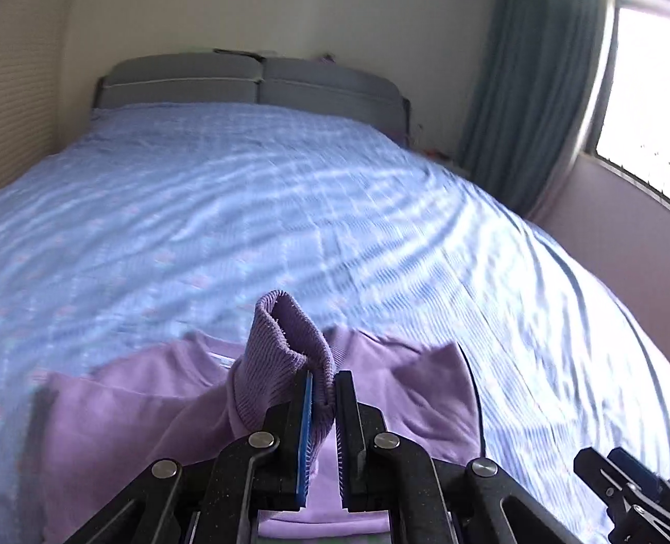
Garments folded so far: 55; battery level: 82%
Let me know the depth of the point at (517, 144). No need to be exact. Don't use digits.
Answer:
one hundred sixty-eight centimetres
Which is more close to camera, the point at (356, 329) or the green curtain located at (533, 69)?
Answer:
the point at (356, 329)
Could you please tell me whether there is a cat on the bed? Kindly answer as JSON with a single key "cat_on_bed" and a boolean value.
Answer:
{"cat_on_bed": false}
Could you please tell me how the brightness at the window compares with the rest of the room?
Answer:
Much brighter, looks overexposed
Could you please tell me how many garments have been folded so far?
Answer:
55 garments
Can you tell if the point at (84, 497) is closer to the camera than the point at (330, 33)? (yes/no)
Answer:
yes
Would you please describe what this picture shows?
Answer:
A black gripper holds part of a purple garment above a bed with a blue patterned cover, with a grey headboard, a curtain and a bright window in the background.
